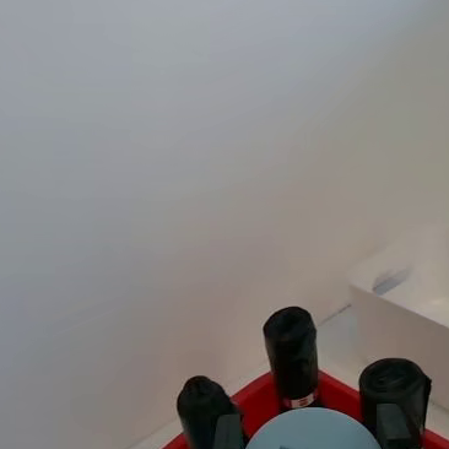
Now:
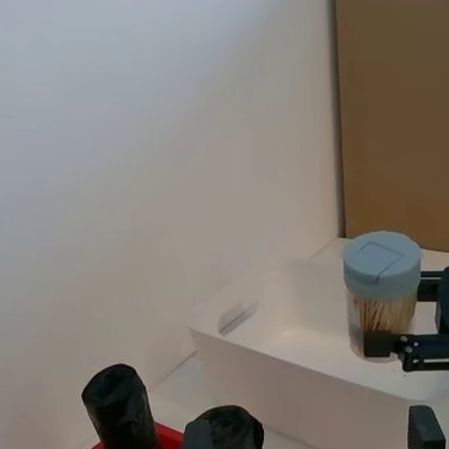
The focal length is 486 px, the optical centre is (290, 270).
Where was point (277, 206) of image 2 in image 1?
[439, 174]
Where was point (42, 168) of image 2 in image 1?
[237, 120]
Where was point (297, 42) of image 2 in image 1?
out of view
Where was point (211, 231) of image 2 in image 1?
[373, 192]
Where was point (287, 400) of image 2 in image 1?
[441, 366]
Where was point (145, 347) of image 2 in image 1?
[301, 297]
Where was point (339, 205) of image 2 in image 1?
out of view
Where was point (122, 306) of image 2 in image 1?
[287, 255]
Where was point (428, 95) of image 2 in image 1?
out of view
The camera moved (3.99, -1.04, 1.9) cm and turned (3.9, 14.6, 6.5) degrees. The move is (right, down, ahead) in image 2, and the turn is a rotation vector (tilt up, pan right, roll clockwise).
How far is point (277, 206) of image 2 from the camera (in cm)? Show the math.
In image 1: (439, 174)
Lens distortion: small
With the camera's turn undone = (439, 174) rotated by (-3.9, -14.6, -6.5) degrees = (301, 203)
Shift in x = 301 - 277 = 24 px
Pixels from centre = 301 - 290 = 11 px
Depth = (focal length * move right - pixels from centre * move ahead) / shift = (486 * 3.99 - 11 * 1.9) / 24 = (1939.14 - 20.9) / 24 = 1918.24 / 24 = 79.9 cm
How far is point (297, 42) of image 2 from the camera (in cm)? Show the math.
In image 1: out of view, so can't triangulate
Depth: about 77.6 cm
